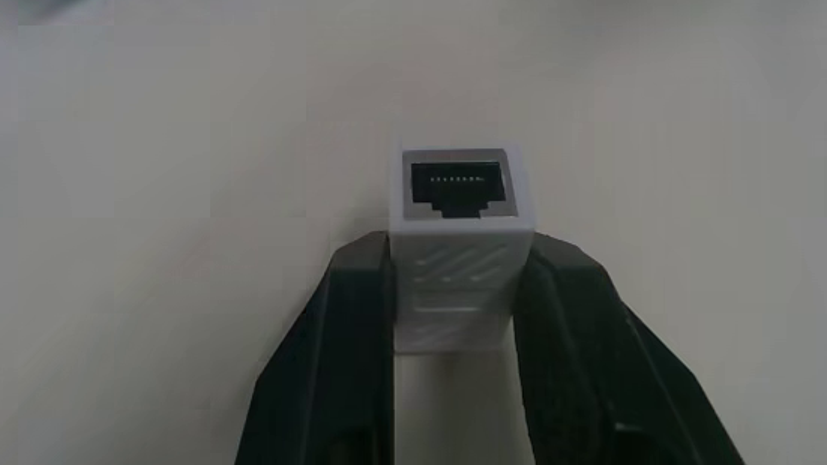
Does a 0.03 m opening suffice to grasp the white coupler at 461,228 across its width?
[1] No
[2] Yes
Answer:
2
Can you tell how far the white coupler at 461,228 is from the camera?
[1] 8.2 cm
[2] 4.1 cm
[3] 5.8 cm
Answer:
1
